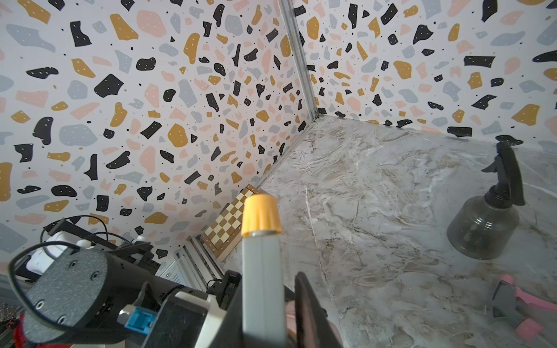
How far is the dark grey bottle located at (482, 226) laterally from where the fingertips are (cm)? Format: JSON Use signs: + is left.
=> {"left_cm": -36.7}
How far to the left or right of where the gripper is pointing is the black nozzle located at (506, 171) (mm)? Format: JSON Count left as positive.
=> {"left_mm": -346}
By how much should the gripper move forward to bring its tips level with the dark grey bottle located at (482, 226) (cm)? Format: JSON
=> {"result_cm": 21.1}
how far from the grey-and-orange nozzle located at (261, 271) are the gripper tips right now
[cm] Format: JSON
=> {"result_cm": 3.4}
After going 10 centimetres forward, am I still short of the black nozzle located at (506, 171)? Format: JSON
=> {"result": true}
